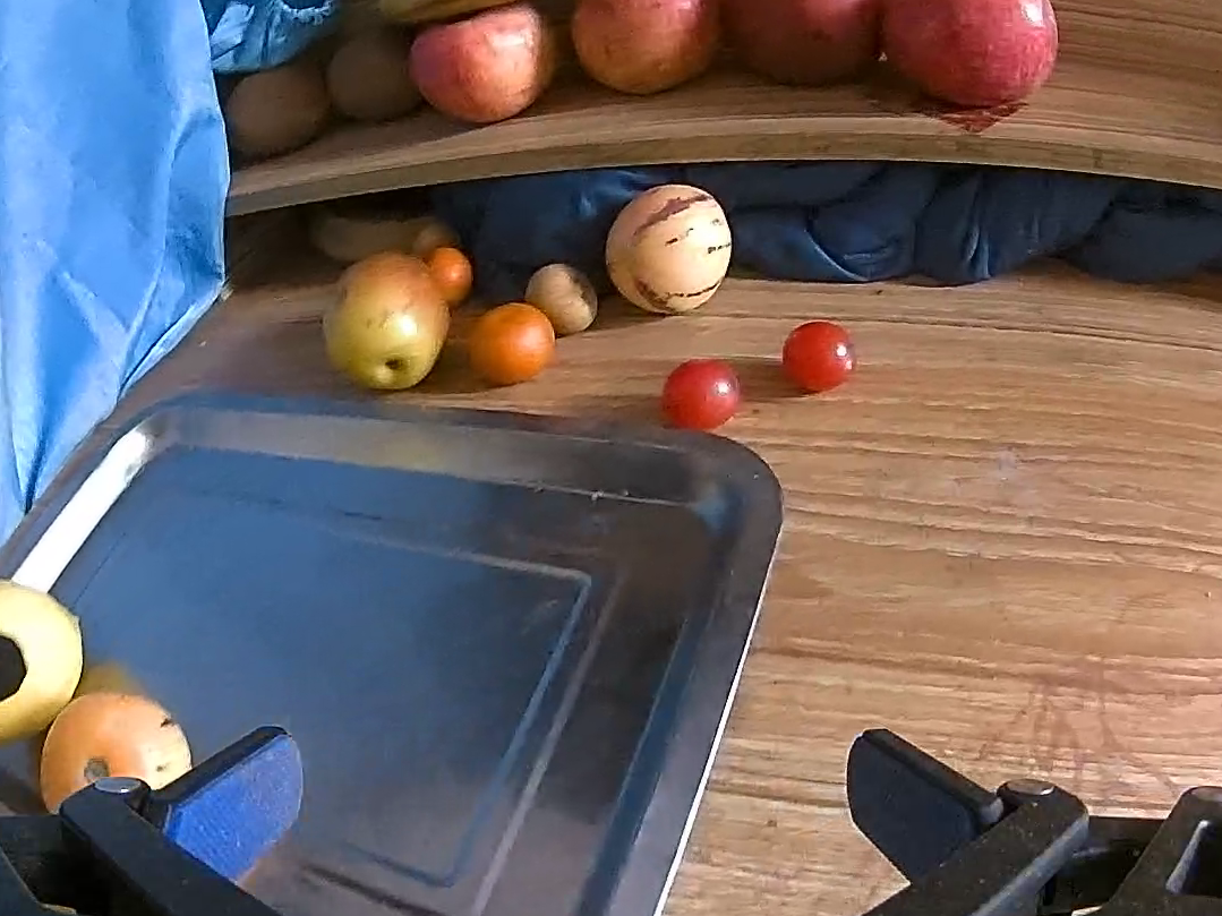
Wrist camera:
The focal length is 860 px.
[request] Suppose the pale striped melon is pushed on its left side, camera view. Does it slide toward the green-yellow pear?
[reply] no
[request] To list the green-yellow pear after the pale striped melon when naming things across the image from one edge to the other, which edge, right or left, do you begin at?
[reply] right
